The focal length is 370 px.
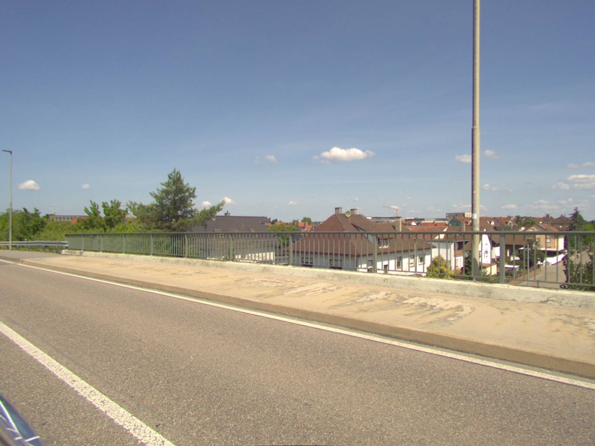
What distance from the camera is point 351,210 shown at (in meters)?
42.9

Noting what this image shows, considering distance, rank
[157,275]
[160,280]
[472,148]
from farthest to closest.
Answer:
[157,275]
[160,280]
[472,148]

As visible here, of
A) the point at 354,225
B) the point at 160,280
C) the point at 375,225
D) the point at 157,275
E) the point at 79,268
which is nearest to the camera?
the point at 160,280

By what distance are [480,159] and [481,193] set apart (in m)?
0.61

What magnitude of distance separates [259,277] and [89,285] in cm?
462

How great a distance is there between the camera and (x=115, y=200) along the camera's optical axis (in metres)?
35.3

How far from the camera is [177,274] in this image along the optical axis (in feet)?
35.7

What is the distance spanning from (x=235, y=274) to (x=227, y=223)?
41614mm

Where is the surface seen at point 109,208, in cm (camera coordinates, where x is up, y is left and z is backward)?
(135, 1770, -3486)

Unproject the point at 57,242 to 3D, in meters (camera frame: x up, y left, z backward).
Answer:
(-1.25, 15.77, -24.35)

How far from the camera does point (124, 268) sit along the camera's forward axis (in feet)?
41.0

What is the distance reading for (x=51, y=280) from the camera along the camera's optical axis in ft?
36.7

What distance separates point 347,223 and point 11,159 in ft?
101

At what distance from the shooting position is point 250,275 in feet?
32.6

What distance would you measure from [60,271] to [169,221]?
8.00m

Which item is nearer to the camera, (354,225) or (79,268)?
(79,268)

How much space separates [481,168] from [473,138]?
1.85ft

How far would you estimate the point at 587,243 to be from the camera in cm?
573

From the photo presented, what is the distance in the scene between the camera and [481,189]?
6974mm

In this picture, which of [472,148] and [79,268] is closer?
[472,148]

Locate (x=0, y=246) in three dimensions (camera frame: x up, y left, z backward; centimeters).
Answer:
(-224, 2849, -3546)

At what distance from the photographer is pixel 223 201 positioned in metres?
22.9

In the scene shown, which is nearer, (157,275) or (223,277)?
(223,277)
